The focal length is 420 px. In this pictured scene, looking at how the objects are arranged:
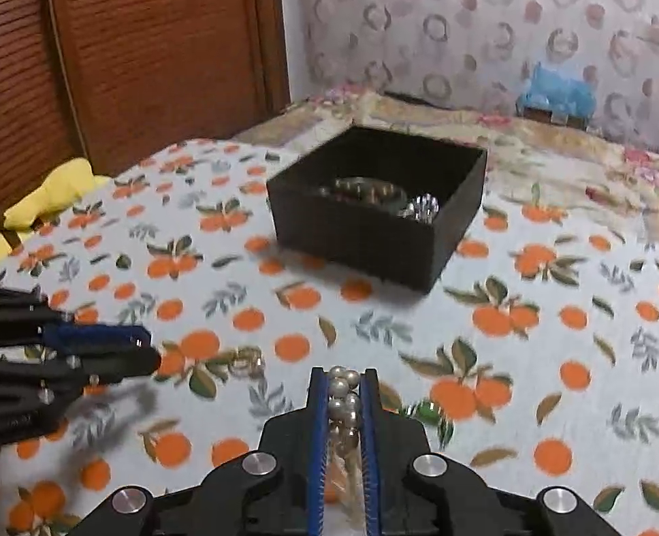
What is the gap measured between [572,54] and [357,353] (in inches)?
80.48

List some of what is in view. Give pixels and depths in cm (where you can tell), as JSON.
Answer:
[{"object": "yellow cloth", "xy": [54, 192], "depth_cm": 62.6}, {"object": "slatted wardrobe", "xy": [6, 25]}, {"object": "black open box", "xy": [380, 209]}, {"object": "pearl necklace", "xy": [343, 403]}]

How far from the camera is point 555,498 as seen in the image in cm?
6.2

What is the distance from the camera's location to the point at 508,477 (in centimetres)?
17.0

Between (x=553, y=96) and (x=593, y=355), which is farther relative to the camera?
(x=553, y=96)

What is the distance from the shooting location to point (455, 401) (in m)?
0.209

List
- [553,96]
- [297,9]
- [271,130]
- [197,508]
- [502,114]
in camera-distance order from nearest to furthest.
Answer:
[197,508] → [271,130] → [553,96] → [502,114] → [297,9]

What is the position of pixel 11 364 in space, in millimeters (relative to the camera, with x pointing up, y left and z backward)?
(-41, 140, -141)

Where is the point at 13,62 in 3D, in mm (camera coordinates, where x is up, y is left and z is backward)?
(455, 695, -641)

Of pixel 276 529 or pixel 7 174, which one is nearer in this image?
pixel 276 529

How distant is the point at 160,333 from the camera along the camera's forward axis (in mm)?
265

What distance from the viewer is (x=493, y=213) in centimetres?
34.3

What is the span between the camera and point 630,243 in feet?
0.970

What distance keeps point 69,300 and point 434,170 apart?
12.95 inches

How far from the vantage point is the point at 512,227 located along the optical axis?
326 mm

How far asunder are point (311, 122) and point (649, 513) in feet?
4.293

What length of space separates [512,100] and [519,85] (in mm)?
91

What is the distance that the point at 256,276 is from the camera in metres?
0.304
